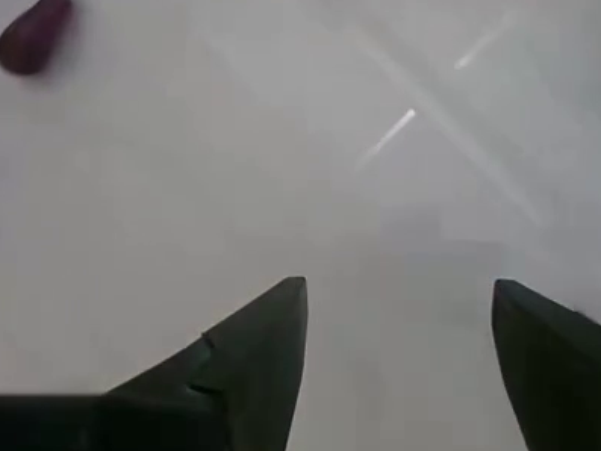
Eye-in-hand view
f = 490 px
Input: How far back from the lens is the point at (170, 73) in cm?
Output: 30.7 cm
Input: Let me know the depth of the point at (412, 200). Report lengths in cm.
Output: 27.5 cm
Input: The point at (554, 129) and the point at (209, 103): which of them is farther from the lens?
Output: the point at (209, 103)
Input: Depth to the point at (379, 421), please. Report lengths in cm.
Output: 27.9 cm
